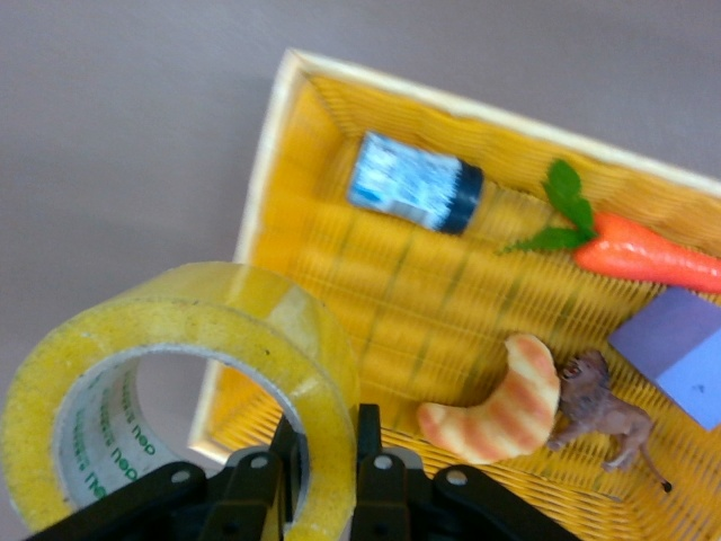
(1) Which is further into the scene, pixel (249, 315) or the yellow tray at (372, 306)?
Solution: yellow tray at (372, 306)
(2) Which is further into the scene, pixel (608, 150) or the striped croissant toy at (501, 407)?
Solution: striped croissant toy at (501, 407)
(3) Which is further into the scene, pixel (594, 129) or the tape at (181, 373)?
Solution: tape at (181, 373)
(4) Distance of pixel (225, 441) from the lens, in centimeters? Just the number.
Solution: 32.5
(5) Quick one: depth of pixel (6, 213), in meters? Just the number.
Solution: 0.340
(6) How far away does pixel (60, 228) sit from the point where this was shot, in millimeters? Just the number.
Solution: 341
